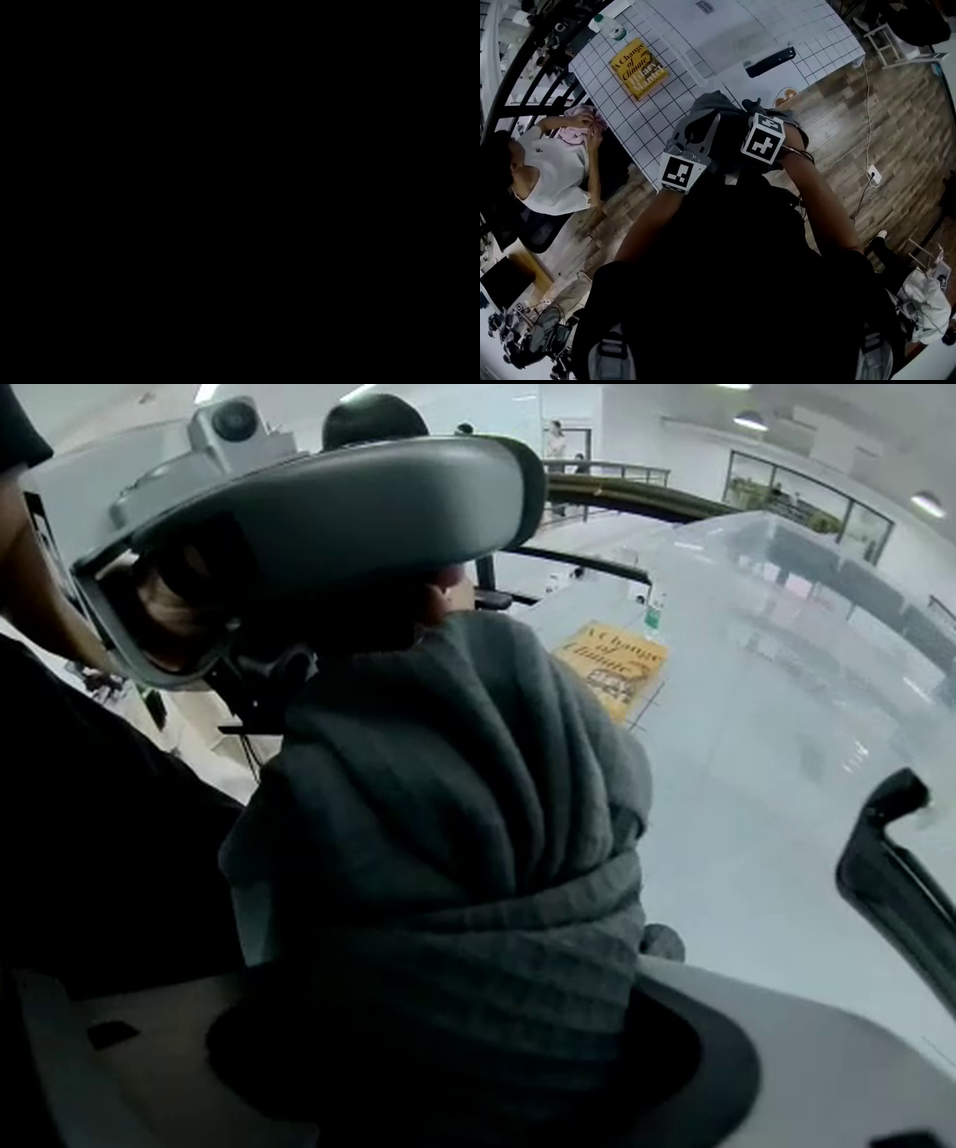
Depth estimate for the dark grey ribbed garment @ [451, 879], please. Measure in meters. 0.090 meters
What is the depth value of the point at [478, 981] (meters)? 0.072 meters
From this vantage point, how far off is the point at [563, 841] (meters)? 0.094 meters
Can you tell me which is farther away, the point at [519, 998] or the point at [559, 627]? the point at [559, 627]
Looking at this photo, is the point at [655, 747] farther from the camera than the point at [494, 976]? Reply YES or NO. YES
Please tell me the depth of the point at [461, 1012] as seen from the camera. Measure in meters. 0.069 meters
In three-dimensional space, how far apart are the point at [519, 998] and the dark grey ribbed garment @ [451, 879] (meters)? 0.040 meters
